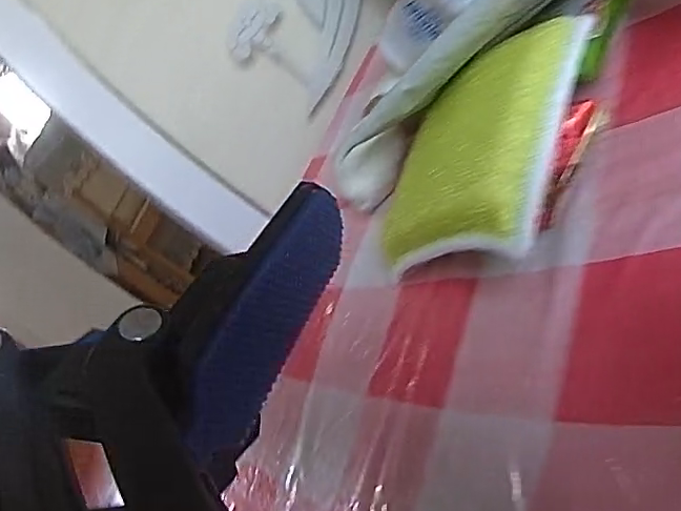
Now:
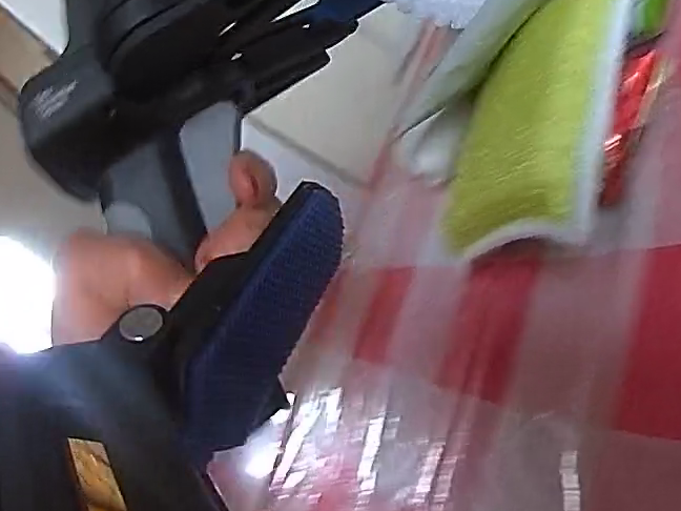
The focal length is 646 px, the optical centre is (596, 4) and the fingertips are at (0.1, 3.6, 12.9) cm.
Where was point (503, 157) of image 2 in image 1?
[456, 176]
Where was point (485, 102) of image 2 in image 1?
[429, 128]
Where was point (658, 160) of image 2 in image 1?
[591, 191]
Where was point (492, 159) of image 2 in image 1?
[443, 177]
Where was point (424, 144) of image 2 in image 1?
[362, 164]
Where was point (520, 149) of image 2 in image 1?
[473, 171]
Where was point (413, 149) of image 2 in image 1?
[352, 168]
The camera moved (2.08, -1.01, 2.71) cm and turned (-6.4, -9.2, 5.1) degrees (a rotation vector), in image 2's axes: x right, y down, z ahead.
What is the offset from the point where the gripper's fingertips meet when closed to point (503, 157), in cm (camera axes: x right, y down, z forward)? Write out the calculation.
In image 1: (456, 176)
Lens distortion: small
Without the rotation = (456, 176) rotated by (6.4, 9.2, -5.1) degrees = (576, 105)
Shift in x = 576 - 503 = 73 px
Pixels from centre = 576 - 596 = -20 px
Depth = (focal length × move right - pixels from centre × move ahead) / shift = (646 × 2.08 - (-20) × 2.71) / 73 = (1343.68 - (-54.2)) / 73 = 1397.88 / 73 = 19.1 cm
Right of the camera = (x - centre x) × depth / focal length = (503 - 596) × 19.1 / 646 = -2.7 cm
Down from the camera = (y - centre y) × depth / focal length = (157 - 4) × 19.1 / 646 = 4.5 cm
Offset = (right, down, depth) - fingertips = (-2.7, 4.5, 19.1) - (0.1, 3.6, 12.9) = (-2.8, 0.9, 6.2) cm
Between the fingers? no
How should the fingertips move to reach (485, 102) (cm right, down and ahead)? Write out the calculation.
In image 1: (429, 128)
Lens distortion: small
Without the rotation = (429, 128) rotated by (6.4, 9.2, -5.1) degrees = (546, 61)
Shift in x = 546 - 485 = 61 px
Pixels from centre = 546 - 596 = -50 px
Depth = (focal length × move right - pixels from centre × move ahead) / shift = (646 × 2.08 - (-50) × 2.71) / 61 = (1343.68 - (-135.5)) / 61 = 1479.18 / 61 = 24.2 cm
Right of the camera ≈ -4.3 cm
Down from the camera ≈ 3.8 cm
Offset = (right, down, depth) - fingertips = (-4.3, 3.8, 24.2) - (0.1, 3.6, 12.9) = (-4.4, 0.2, 11.3) cm
Between the fingers? no
